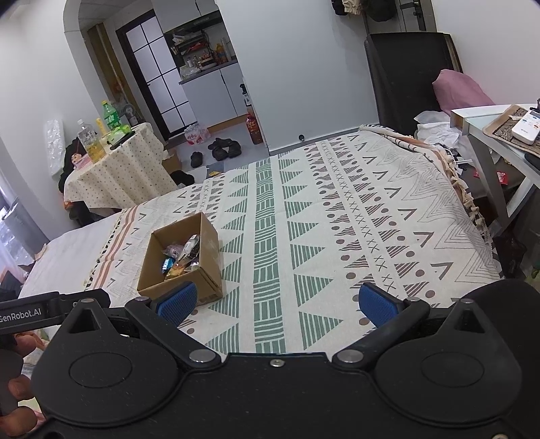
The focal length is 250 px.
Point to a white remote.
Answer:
(526, 126)

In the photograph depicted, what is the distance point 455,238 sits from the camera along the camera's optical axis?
0.384 metres

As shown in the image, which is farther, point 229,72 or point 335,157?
point 229,72

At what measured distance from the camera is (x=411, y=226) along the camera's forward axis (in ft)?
1.504

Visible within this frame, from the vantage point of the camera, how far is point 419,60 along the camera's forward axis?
648 millimetres

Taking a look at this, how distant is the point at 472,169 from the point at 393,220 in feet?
1.229

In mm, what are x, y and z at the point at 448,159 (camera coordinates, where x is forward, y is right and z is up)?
(530, 448, 162)

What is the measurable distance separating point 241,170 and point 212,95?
216.1 centimetres

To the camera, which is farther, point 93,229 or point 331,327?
point 93,229

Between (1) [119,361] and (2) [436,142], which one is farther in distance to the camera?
(2) [436,142]

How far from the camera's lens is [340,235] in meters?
0.508

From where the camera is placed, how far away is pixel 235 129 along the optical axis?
261.0 centimetres

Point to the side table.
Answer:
(486, 114)

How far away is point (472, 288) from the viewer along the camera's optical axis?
31.2 centimetres

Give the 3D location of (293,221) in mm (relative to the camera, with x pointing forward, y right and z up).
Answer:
(590, 39, 2)

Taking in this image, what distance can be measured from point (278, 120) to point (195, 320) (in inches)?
61.15

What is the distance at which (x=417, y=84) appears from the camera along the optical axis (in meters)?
0.683

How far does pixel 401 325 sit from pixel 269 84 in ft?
5.692

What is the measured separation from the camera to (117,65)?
2.395m
